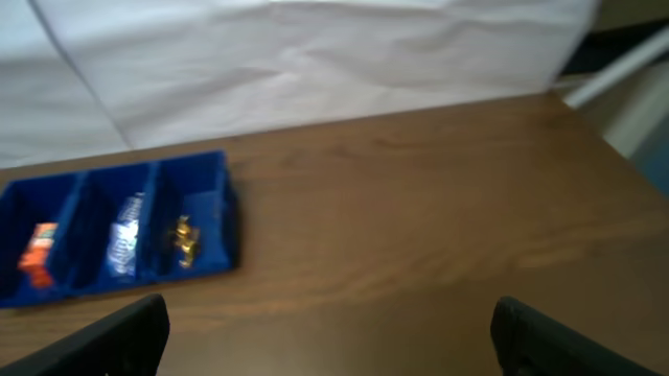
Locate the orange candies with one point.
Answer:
(38, 251)

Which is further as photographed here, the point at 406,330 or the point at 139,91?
the point at 139,91

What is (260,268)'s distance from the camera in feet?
1.492

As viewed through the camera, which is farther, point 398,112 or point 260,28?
point 398,112

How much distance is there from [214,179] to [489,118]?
0.498m

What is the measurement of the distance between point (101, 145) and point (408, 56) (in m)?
0.554

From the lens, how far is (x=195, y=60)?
0.512 m

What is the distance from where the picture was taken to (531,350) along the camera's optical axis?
0.081 meters

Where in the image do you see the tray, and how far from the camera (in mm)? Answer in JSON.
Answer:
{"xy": [225, 225], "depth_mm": 435}

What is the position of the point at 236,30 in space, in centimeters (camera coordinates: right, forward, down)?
(-13.8, 49.0, -23.1)

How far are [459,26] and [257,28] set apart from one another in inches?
12.37

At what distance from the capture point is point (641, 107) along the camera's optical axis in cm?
82.7

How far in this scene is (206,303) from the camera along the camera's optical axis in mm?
427

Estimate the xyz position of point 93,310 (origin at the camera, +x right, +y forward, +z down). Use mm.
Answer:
(-303, 430, 151)

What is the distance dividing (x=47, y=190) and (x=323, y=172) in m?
0.399

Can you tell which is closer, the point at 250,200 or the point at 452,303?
the point at 452,303

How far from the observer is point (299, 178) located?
21.96 inches

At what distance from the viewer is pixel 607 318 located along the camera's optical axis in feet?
1.294

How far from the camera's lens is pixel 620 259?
44.1 centimetres
